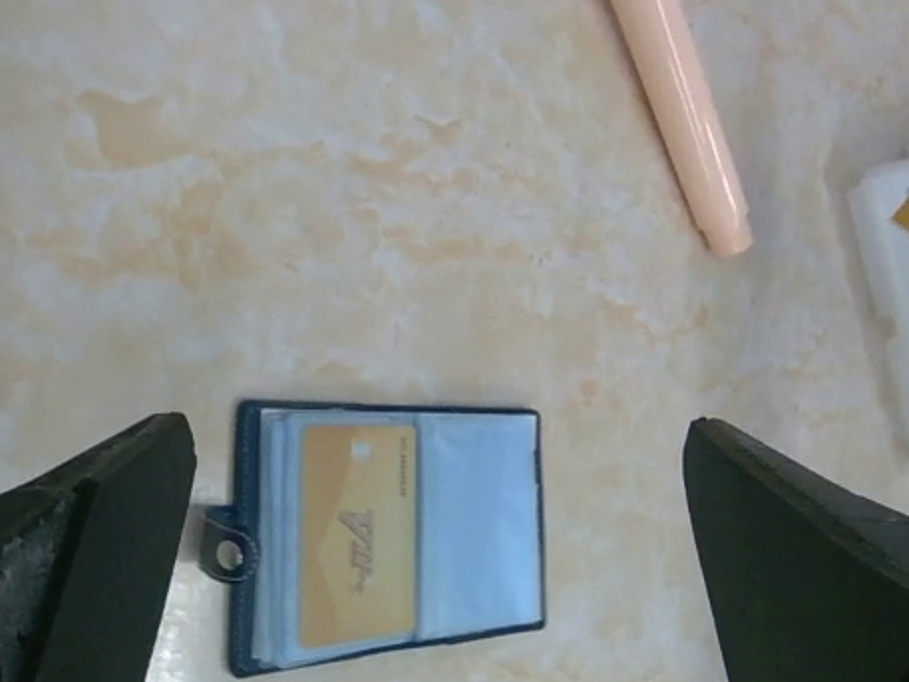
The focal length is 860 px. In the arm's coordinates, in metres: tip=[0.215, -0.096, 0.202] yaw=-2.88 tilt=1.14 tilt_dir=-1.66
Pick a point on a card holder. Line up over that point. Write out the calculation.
Card holder: pixel (372, 549)
Where the gripper would land: (98, 450)
Gap right in the picture ~ 0.108 m
Gap up in the picture ~ -0.038 m
Picture right, in the arm's axes = (cos(yaw), sin(yaw)) = (cos(-2.88), sin(-2.88)) = (-0.966, -0.259)
Picture up, in the arm's axes = (-sin(yaw), cos(yaw)) = (0.259, -0.966)
Move = gap right * picture right + gap up * picture up = 0.108 * (-0.966, -0.259) + (-0.038) * (0.259, -0.966) = (-0.114, 0.009) m
New position = tip + move = (0.215, -0.096) + (-0.114, 0.009) = (0.101, -0.087) m
Distance to move = sqrt((-0.114)**2 + 0.009**2) = 0.114 m
Already lined up (within 0.02 m)? 0.114 >= 0.02, so no
